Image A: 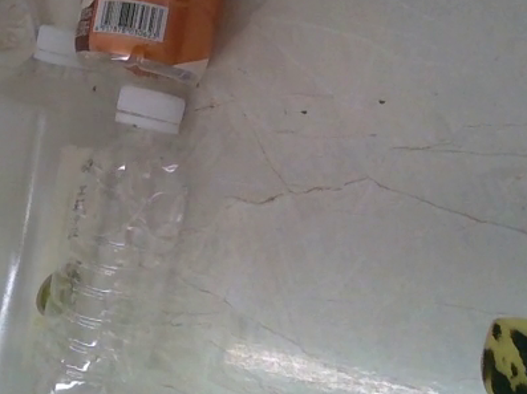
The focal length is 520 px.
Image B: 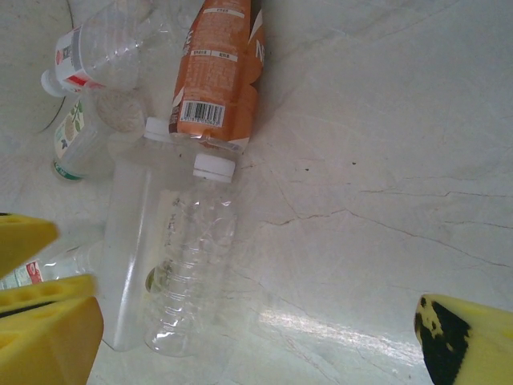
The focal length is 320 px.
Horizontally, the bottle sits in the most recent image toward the left.
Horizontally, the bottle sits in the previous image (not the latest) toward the left.
